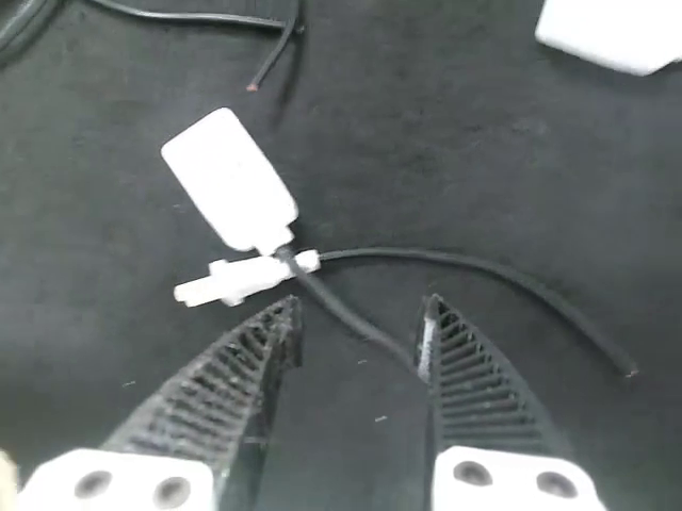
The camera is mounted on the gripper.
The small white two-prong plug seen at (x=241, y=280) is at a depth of 18.3 centimetres.
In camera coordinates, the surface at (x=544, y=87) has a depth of 19.1 centimetres.
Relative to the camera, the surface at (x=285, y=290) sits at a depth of 19.4 centimetres.
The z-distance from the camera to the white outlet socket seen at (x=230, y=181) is 18.0 centimetres.
